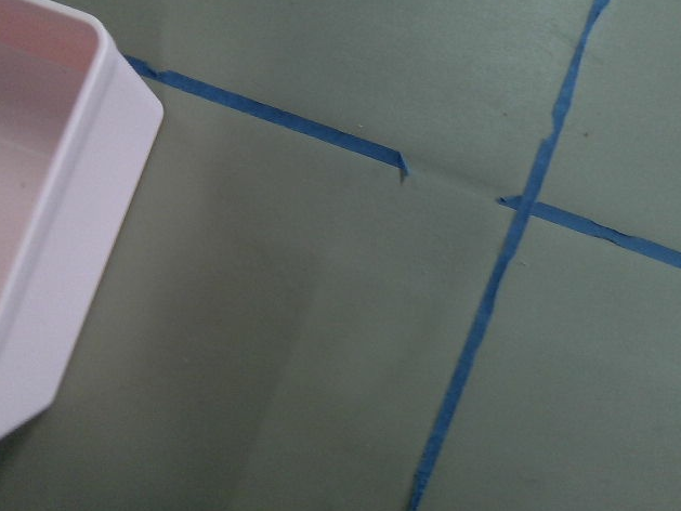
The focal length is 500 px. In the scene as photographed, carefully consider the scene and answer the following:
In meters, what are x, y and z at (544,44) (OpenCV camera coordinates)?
(0.136, -0.141, 0.333)

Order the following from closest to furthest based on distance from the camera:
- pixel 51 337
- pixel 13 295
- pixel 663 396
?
pixel 13 295, pixel 51 337, pixel 663 396

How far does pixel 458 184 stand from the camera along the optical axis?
33.4 cm

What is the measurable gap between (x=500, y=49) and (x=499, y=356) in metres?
0.205

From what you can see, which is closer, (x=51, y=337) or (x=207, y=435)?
(x=51, y=337)

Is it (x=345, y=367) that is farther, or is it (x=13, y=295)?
(x=345, y=367)

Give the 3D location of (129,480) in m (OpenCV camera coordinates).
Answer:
(-0.142, 0.151, 0.337)

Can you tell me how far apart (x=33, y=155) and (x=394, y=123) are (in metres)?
0.245

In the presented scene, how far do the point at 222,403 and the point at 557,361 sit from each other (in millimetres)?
225

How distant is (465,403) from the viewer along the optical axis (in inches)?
13.09

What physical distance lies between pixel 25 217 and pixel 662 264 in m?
0.428

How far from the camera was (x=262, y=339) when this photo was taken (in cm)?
33.7

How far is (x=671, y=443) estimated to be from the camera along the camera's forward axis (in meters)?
0.329

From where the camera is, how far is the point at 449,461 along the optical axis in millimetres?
332

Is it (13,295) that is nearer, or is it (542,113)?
(13,295)

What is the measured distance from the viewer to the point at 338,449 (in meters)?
0.334

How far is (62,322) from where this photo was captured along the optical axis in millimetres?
305

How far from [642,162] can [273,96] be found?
9.86 inches

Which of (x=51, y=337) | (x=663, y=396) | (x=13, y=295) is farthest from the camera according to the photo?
(x=663, y=396)

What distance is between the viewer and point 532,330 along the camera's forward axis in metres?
0.332

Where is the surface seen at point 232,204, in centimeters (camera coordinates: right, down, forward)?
(-7.3, -3.5, 33.7)

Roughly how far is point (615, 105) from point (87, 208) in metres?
0.337

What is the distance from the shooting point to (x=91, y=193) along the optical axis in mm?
278
